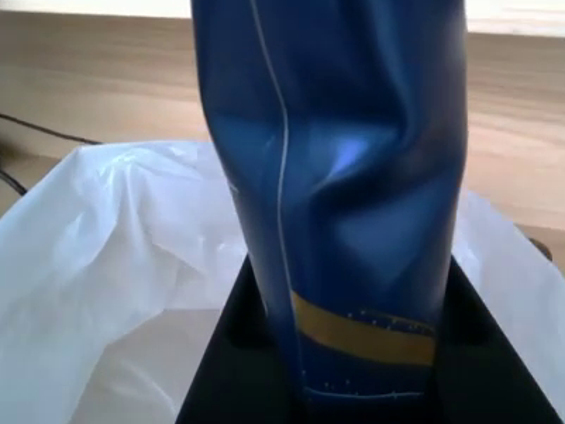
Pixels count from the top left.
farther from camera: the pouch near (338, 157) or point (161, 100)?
point (161, 100)

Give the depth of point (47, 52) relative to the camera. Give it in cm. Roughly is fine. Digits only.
40

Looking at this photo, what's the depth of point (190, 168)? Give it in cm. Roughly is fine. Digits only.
19

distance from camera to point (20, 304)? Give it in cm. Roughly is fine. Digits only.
16

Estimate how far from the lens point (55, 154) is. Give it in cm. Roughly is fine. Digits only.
46

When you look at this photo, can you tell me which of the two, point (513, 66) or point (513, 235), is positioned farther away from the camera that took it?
point (513, 66)

